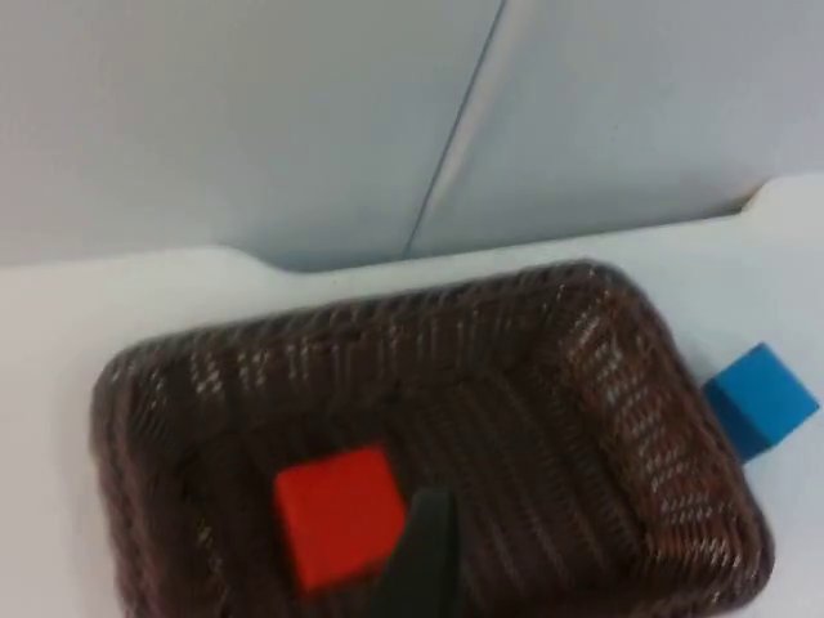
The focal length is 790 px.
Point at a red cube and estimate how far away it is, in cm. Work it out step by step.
Location: (339, 502)
Edge pixels: (325, 458), (360, 573)
Span in pixels = √((360 - 325)² + (573 - 458)²) = 120 px
True span ≈ 5.1 cm
Depth = focal length × true span / span in pixels = 790 × 5.1 / 120 = 33.6 cm
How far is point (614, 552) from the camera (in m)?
0.417
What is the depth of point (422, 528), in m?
0.100
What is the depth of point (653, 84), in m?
0.455
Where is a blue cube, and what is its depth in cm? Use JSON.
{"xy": [760, 402], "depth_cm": 44.4}
